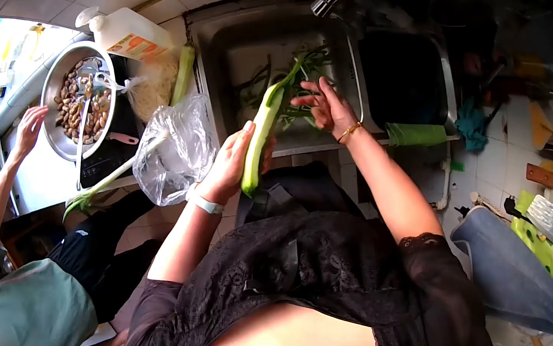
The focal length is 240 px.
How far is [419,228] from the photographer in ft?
1.049

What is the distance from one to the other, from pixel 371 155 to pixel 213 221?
0.990ft

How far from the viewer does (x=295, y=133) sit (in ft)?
2.547

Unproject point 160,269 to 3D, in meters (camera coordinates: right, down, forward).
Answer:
(-0.197, 0.162, 0.340)

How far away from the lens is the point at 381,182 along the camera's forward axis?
384 millimetres

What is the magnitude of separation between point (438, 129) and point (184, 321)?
0.765 metres

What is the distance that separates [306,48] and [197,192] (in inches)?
24.04

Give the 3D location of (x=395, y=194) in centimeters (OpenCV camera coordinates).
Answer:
(20.5, 3.0, 36.3)

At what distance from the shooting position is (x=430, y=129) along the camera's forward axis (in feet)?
1.903

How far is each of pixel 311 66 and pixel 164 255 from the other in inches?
26.61

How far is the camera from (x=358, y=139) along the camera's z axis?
0.410 metres

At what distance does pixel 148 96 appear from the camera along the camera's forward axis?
1.617 feet

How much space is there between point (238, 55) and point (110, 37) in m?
0.436

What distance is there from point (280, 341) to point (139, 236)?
1119 mm

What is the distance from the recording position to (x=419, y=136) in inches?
21.87

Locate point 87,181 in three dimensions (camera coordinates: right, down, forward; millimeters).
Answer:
(-596, 8, 570)

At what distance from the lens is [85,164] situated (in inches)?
21.97

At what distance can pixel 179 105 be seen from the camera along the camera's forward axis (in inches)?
20.28
